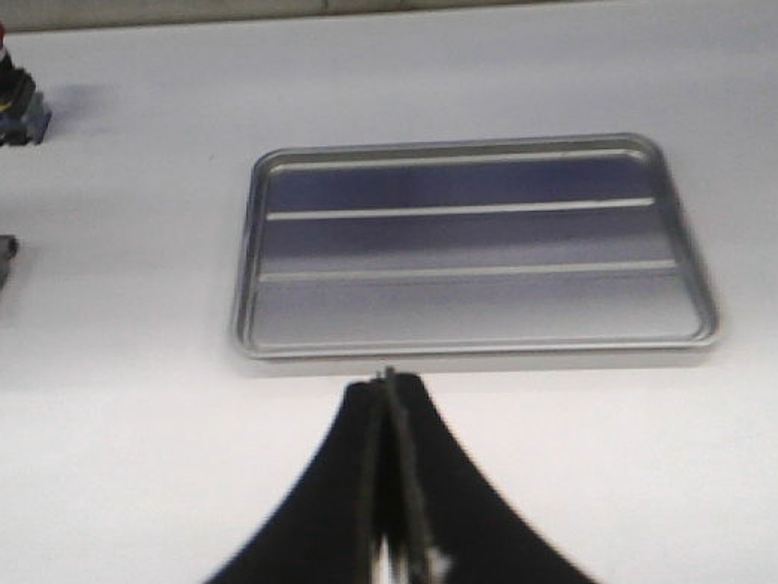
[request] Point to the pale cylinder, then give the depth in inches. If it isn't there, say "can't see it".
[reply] can't see it
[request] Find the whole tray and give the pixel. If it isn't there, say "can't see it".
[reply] [474, 251]
